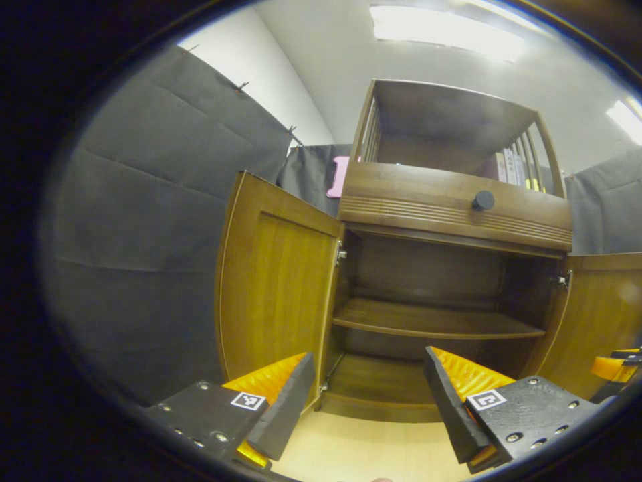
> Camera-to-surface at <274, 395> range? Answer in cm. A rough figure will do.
around 8 cm
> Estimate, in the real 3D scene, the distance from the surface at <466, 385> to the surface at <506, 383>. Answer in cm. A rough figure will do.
around 2 cm
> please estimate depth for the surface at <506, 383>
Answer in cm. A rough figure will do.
around 5 cm
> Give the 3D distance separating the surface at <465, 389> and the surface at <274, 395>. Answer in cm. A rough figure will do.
around 9 cm
